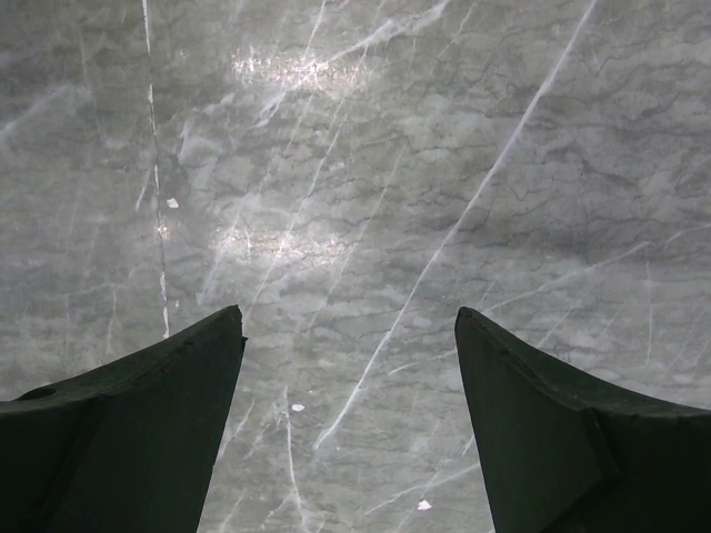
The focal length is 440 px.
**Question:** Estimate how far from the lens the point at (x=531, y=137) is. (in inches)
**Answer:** 8.0 inches from the camera.

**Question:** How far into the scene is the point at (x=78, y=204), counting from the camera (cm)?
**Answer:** 24.8 centimetres or so.

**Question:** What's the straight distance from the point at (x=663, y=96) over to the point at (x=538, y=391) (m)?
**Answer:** Just about 0.179 metres.

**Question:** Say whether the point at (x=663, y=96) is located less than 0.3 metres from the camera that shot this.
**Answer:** yep

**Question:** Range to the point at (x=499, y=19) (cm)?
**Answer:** The point at (x=499, y=19) sits about 19.0 centimetres away.

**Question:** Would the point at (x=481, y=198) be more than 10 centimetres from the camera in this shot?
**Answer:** yep

